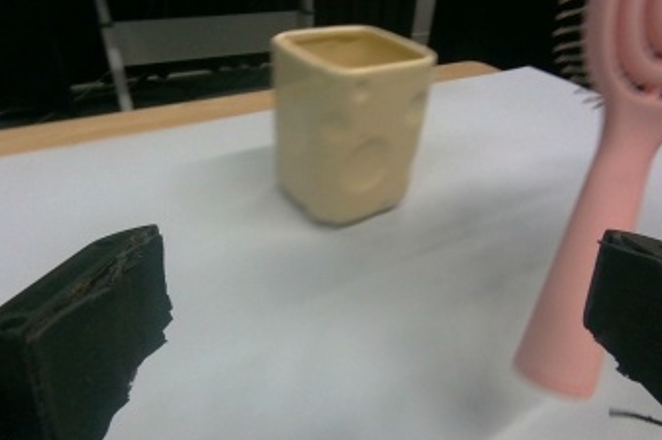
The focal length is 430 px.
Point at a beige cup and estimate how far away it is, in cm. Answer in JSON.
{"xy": [352, 71], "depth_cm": 22.7}
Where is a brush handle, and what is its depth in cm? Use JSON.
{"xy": [560, 352], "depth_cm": 15.9}
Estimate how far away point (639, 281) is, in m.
0.08
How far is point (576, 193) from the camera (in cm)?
35.9
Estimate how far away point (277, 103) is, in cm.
28.0
